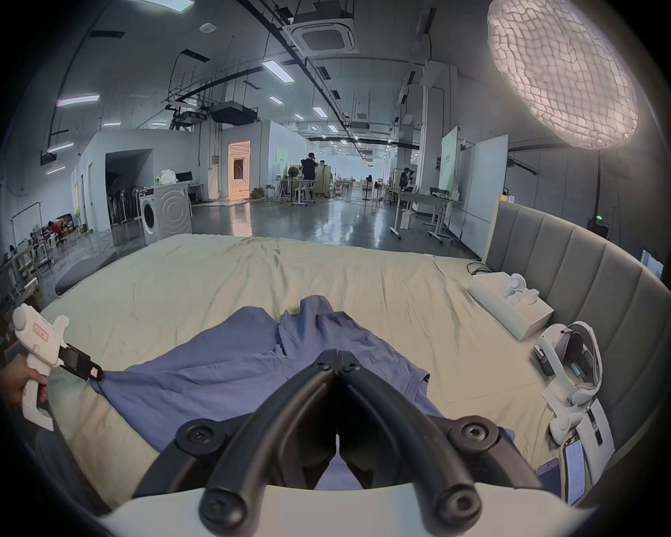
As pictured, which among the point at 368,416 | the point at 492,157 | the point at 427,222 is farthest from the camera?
the point at 427,222

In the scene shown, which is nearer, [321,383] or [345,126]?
[321,383]

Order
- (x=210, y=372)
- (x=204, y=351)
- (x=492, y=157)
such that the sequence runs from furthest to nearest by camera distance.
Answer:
(x=492, y=157) > (x=204, y=351) > (x=210, y=372)

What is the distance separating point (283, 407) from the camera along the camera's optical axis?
5.8cm

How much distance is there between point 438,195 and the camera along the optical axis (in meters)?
3.002

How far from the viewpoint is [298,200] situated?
5516mm

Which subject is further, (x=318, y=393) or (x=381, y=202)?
(x=381, y=202)

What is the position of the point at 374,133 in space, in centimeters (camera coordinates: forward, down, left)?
(606.9, -491.0, -142.3)

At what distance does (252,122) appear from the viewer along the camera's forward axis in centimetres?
560.1

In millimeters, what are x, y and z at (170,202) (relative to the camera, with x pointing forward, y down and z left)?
(1894, -852, 2123)

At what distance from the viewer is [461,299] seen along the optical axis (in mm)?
568

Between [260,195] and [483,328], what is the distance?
7178mm

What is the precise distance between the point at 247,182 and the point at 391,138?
5602mm

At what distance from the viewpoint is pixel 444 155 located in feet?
11.239

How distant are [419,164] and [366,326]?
238.05 inches

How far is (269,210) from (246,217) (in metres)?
0.740

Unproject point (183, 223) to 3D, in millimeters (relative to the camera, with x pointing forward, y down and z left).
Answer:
(2199, -627, 2102)

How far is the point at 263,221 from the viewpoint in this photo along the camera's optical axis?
3.673 metres

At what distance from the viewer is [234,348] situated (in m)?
0.350

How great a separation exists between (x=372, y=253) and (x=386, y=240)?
2086 mm

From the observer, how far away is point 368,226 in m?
3.559

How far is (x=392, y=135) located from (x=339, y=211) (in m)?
4.094

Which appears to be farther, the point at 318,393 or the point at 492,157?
the point at 492,157
